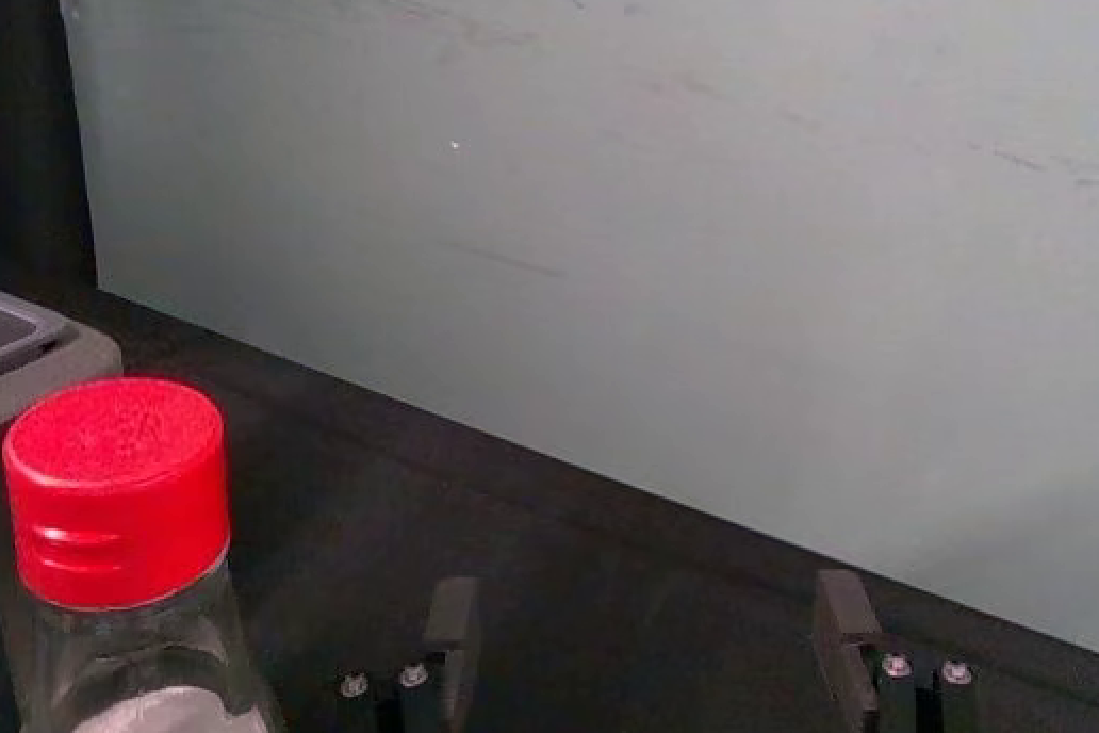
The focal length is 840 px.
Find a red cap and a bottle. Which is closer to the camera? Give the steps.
Red cap: pixel (113, 463), depth: about 11.6 cm
Bottle: pixel (152, 708), depth: about 13.6 cm
Comparison: 11.6 < 13.6
Closer: red cap
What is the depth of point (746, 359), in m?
0.70
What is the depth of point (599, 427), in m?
0.78
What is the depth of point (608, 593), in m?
0.35
